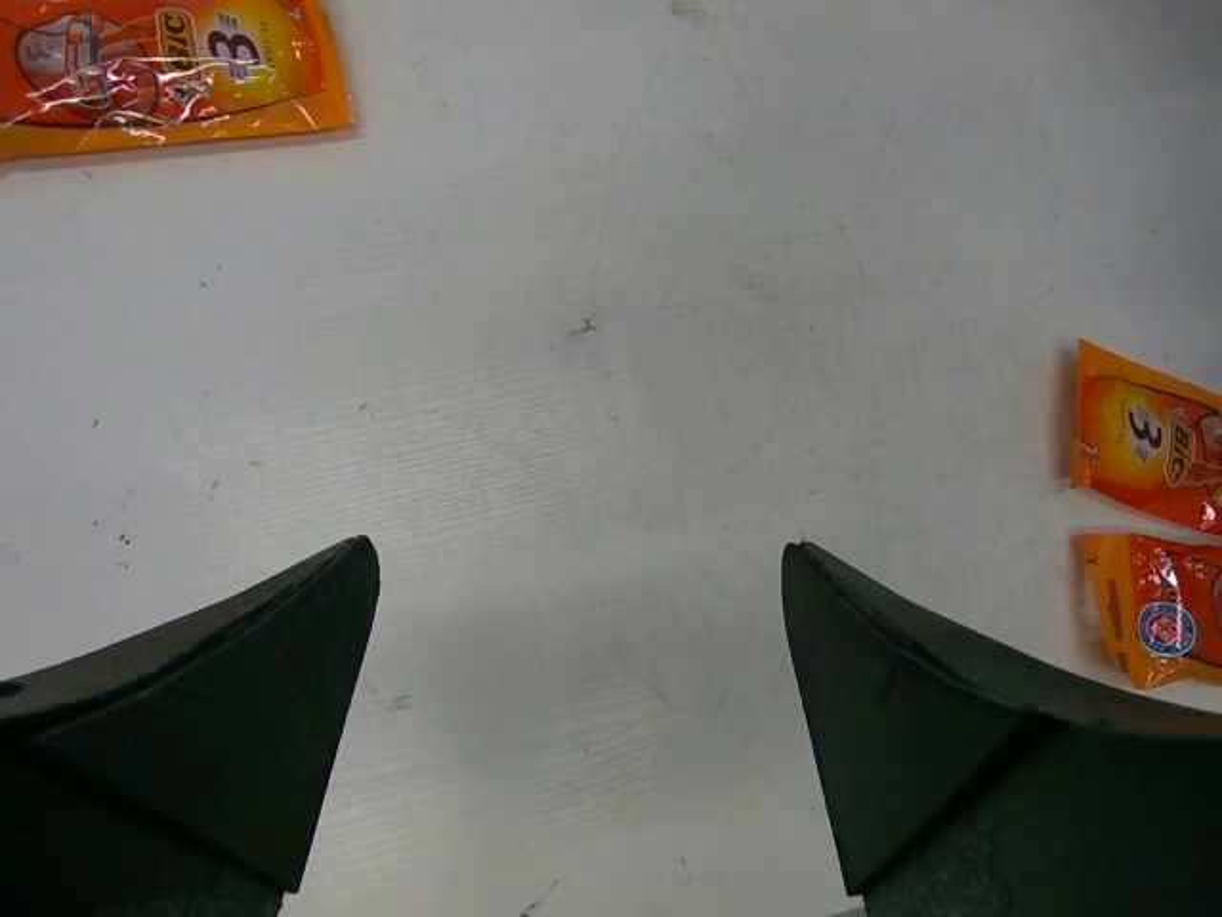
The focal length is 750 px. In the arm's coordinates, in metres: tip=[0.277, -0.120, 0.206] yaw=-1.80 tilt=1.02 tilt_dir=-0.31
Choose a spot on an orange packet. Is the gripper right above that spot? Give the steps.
Orange packet: pixel (1148, 444)
Going straight down, the gripper lands at: (543, 560)
Offset right in the image ≈ 0.290 m
Offset up in the image ≈ 0.058 m
Image right, in the arm's axes = (cos(yaw), sin(yaw)) = (cos(-1.80), sin(-1.80)) = (-0.227, -0.974)
Image up, in the arm's axes = (-sin(yaw), cos(yaw)) = (0.974, -0.227)
Move = offset right × image right + offset up × image up = 0.290 × (-0.227, -0.974) + 0.058 × (0.974, -0.227) = (-0.009, -0.296) m
New position = tip + move = (0.277, -0.120) + (-0.009, -0.296) = (0.268, -0.416) m
Length of the move = √((-0.009)² + (-0.296)²) = 0.296 m
Lined up (within 0.02 m)? 0.296 ≥ 0.02, so no
